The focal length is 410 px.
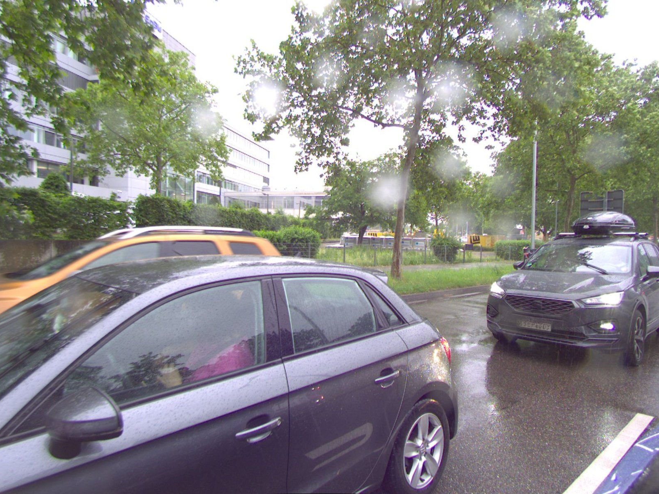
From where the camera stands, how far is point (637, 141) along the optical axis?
23.9 meters

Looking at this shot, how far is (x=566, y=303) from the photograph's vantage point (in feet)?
17.4

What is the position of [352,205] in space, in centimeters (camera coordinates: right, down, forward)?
(194, -332, 3404)

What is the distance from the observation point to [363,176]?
1305 inches

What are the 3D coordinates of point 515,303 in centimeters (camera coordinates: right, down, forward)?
(258, 75, 573)

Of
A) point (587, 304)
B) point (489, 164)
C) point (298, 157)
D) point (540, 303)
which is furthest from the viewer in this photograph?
point (489, 164)

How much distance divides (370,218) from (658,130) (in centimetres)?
1881

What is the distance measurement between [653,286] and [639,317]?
101 centimetres

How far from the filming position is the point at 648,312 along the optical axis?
5.53 metres

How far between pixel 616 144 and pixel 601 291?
22.1 m

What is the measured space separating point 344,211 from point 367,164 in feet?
15.7

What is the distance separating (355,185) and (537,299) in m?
29.5

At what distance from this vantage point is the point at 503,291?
5978 mm

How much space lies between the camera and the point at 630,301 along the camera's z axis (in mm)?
5105

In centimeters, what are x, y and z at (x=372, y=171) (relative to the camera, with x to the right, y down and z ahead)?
(378, -637, 3570)

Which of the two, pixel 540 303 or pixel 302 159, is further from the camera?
pixel 302 159

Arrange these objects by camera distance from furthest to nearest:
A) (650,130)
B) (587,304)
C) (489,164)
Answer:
(489,164)
(650,130)
(587,304)

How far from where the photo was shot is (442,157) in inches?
701

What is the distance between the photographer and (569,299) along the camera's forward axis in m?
5.20

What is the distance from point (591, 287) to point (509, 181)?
2189 cm

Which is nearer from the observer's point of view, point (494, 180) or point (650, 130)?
point (650, 130)

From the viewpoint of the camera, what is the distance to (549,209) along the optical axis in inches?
1794

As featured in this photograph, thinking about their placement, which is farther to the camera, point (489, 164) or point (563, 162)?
point (489, 164)
